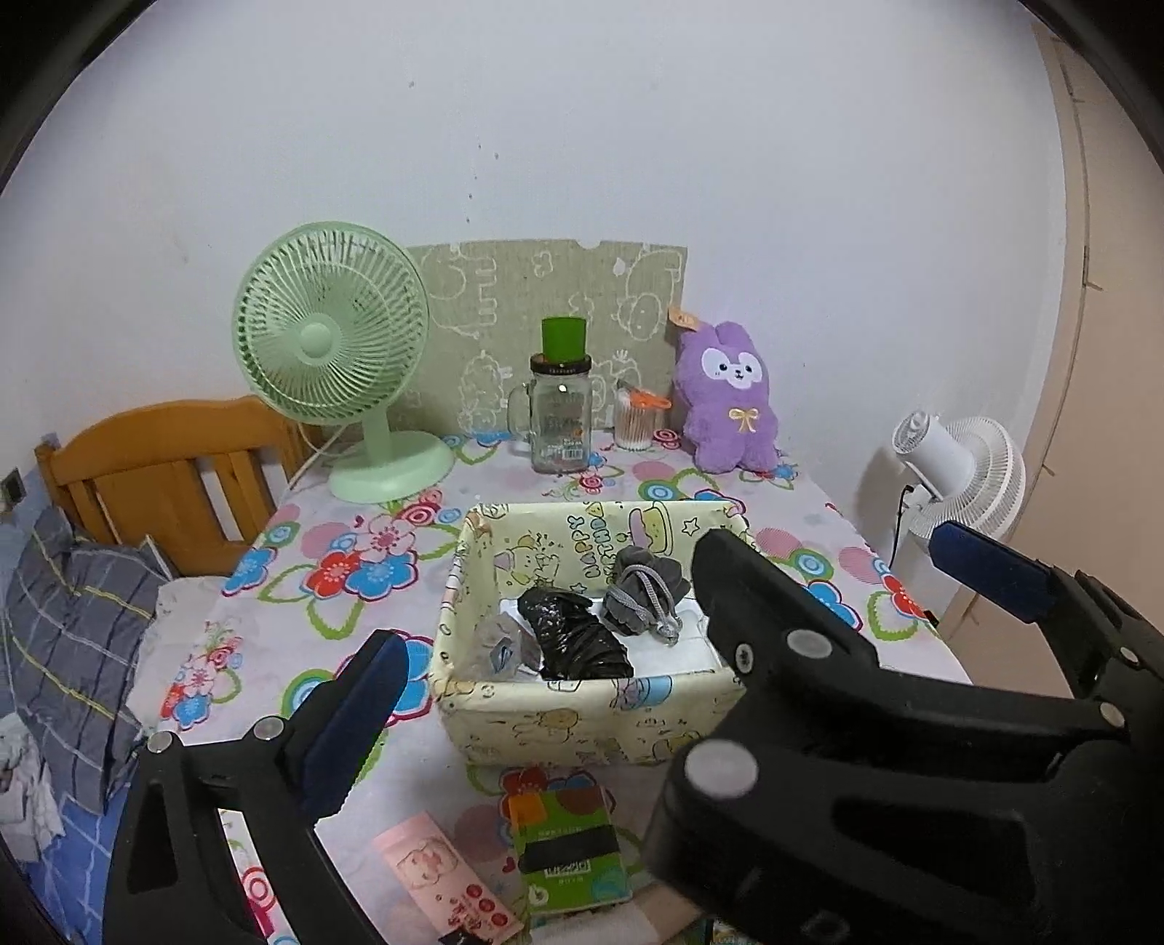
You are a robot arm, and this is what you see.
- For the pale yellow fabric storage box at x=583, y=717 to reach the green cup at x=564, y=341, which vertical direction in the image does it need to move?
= up
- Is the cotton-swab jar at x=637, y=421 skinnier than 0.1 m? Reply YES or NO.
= YES
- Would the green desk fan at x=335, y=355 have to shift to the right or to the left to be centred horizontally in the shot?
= right
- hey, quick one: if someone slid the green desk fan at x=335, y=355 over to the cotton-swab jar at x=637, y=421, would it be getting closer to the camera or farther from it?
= farther
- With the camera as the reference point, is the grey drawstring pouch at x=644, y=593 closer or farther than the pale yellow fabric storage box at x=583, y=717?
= farther
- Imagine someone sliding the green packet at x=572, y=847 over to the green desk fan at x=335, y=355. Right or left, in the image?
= left
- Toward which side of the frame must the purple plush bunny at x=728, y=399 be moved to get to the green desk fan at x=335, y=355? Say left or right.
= left
